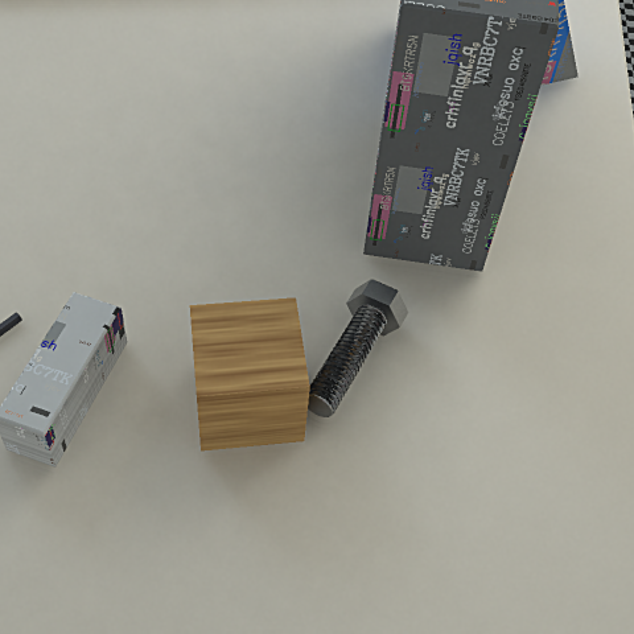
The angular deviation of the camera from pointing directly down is 36°.
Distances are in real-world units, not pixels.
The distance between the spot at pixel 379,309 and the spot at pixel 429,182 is 2 in.
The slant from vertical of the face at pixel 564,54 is 0°.
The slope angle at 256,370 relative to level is 0°.
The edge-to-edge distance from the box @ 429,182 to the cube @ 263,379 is 2 in.
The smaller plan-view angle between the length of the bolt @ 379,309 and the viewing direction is 23°.
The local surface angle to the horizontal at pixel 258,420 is 90°.
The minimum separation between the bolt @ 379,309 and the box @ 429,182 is 1 in.
